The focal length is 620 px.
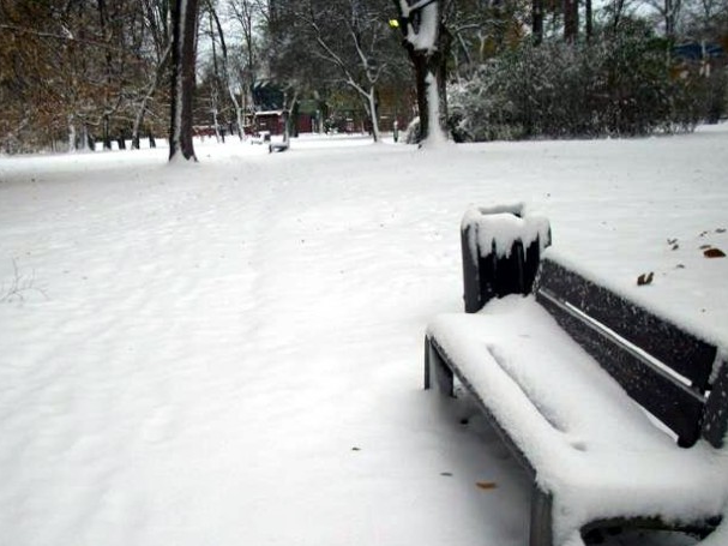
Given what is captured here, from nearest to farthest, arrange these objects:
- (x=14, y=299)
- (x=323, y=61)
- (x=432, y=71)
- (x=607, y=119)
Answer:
(x=14, y=299)
(x=432, y=71)
(x=607, y=119)
(x=323, y=61)

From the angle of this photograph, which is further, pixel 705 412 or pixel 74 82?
pixel 74 82

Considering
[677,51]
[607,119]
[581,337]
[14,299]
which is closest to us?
[581,337]

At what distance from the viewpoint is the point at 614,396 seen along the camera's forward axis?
2476 mm

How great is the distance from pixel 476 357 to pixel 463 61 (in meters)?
38.9

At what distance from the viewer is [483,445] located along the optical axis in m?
3.03

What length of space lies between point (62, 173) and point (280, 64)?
17267 mm

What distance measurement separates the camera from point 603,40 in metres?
22.5

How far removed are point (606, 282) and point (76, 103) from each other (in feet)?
57.6

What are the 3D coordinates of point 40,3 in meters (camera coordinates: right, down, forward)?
(-8.86, -7.39, 16.47)

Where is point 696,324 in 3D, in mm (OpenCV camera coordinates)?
(1041, 162, 1993)

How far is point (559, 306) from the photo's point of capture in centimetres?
317

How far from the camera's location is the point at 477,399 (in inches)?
99.1

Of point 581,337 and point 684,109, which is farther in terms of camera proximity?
point 684,109

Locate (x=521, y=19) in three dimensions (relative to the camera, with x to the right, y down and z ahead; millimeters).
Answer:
(8107, -13111, 32398)

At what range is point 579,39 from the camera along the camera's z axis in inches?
953

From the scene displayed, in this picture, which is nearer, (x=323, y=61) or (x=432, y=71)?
(x=432, y=71)

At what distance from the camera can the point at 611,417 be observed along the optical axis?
2.31 metres

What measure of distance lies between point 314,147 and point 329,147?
157cm

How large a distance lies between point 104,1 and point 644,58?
26.1 meters

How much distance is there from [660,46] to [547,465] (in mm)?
24447

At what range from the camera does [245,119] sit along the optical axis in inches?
2686

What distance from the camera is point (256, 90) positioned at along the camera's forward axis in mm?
64693
